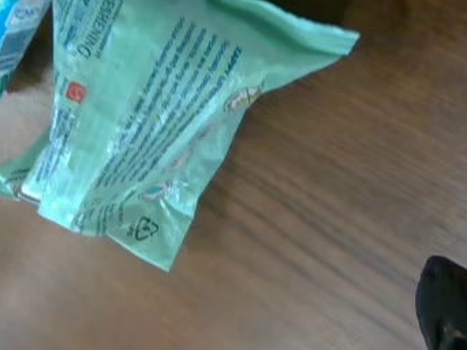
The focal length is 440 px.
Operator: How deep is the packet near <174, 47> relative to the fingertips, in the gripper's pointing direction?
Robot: about 31 mm
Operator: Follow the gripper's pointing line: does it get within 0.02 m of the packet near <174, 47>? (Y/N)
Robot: N
